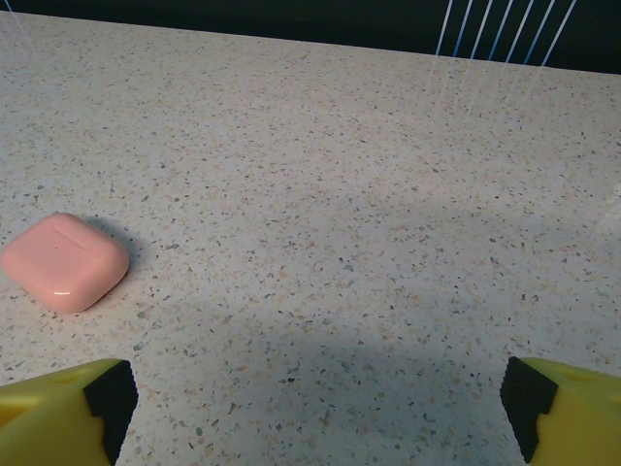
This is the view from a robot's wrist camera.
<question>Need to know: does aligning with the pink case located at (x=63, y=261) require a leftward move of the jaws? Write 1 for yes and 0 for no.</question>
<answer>1</answer>
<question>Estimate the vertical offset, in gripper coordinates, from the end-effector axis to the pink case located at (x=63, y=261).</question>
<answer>2.1 centimeters down</answer>
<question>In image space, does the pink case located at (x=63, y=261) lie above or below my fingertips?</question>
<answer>above</answer>
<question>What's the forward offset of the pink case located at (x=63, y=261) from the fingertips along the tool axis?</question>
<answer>approximately 9.3 centimeters</answer>
